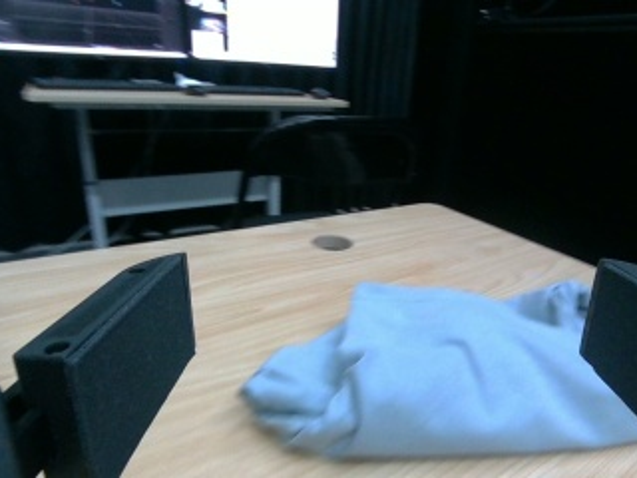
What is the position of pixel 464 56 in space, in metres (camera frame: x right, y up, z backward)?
(0.450, 0.559, -1.298)

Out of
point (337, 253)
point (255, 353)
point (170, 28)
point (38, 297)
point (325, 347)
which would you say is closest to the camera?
point (325, 347)

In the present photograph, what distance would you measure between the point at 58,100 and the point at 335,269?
1.168 meters

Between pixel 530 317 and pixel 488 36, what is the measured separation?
130.1 centimetres

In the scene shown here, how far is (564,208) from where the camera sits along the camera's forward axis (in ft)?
3.806

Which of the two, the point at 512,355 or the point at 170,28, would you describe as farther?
the point at 170,28

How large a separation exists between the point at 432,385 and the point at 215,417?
0.435 feet

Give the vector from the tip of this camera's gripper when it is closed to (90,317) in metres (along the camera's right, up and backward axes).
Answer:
(-0.051, -0.005, 0.044)

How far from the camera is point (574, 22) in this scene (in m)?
1.098

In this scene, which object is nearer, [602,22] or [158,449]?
[158,449]

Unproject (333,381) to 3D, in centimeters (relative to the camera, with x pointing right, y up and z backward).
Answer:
(0.9, -8.5, -25.7)

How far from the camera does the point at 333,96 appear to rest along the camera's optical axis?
213.7 centimetres

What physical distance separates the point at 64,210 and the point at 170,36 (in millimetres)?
915

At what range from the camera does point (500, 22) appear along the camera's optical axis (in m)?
1.291

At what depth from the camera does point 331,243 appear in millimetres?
533

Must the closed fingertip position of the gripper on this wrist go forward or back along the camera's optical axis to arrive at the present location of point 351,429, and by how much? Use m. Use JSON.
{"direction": "forward", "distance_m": 0.114}

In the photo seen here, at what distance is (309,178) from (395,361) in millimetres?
719

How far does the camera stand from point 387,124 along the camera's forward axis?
900 millimetres

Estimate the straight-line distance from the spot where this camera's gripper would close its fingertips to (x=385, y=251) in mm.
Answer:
406

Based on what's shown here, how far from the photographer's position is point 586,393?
0.247 meters

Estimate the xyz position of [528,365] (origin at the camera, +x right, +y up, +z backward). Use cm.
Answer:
(12.7, -7.6, -25.3)

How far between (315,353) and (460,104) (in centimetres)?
128.8

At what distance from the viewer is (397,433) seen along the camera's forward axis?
229 millimetres

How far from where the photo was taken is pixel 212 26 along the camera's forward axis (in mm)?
1712

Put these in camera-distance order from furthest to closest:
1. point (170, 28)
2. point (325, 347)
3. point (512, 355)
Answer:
1. point (170, 28)
2. point (325, 347)
3. point (512, 355)

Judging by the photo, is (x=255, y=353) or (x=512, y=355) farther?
(x=255, y=353)

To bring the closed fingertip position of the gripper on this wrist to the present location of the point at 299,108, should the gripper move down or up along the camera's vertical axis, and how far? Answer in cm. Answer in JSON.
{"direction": "up", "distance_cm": 48.7}
